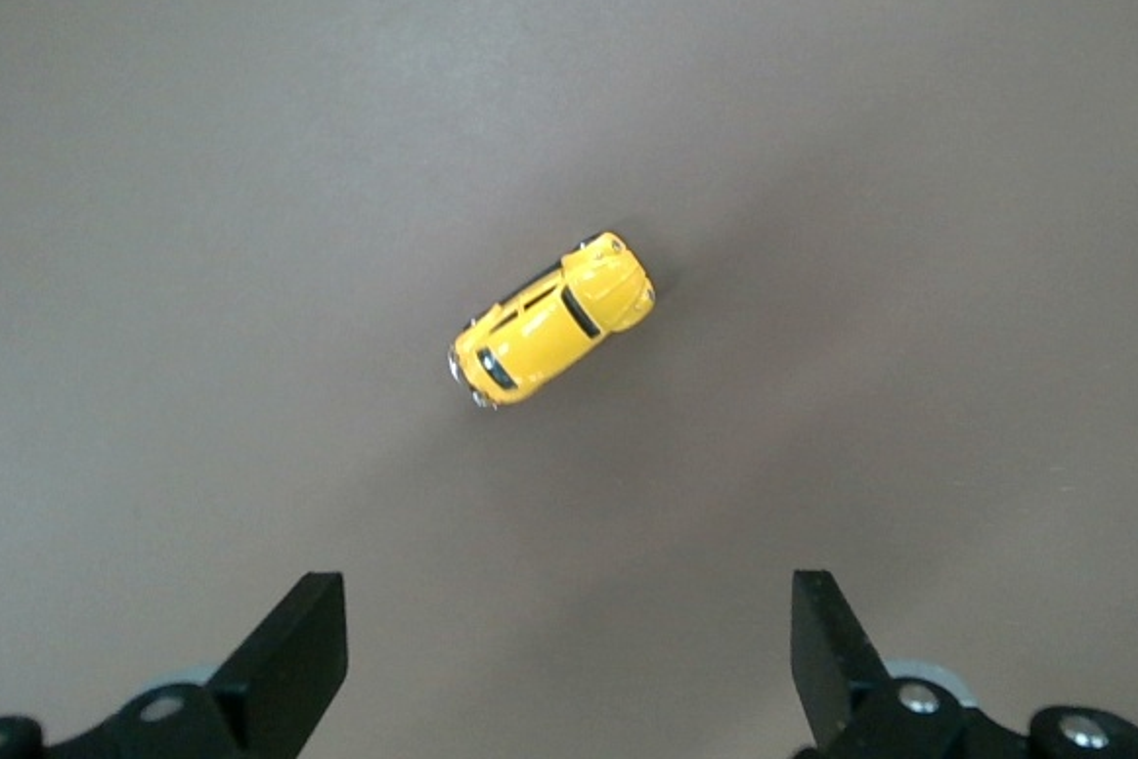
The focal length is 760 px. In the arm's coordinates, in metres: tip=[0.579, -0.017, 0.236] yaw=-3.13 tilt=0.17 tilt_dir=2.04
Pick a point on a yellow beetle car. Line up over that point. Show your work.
Yellow beetle car: at (556, 319)
Going straight down, the gripper lands at: (562, 320)
Gap right in the image: about -0.003 m
Gap up in the image: about 0.001 m
Image right, in the arm's axes = (cos(yaw), sin(yaw)) = (cos(-3.13), sin(-3.13)) = (-1.000, -0.012)
Image up, in the arm's axes = (-sin(yaw), cos(yaw)) = (0.012, -1.000)
Move = gap right * image right + gap up * image up = -0.003 * (-1.000, -0.012) + 0.001 * (0.012, -1.000) = (0.003, -0.001) m
Target = tip + move = (0.579, -0.017) + (0.003, -0.001) = (0.582, -0.018) m
Distance to move = sqrt(0.003^2 + (-0.001)^2) = 0.003 m
Already lined up (within 0.02 m)? 0.003 < 0.02, so yes
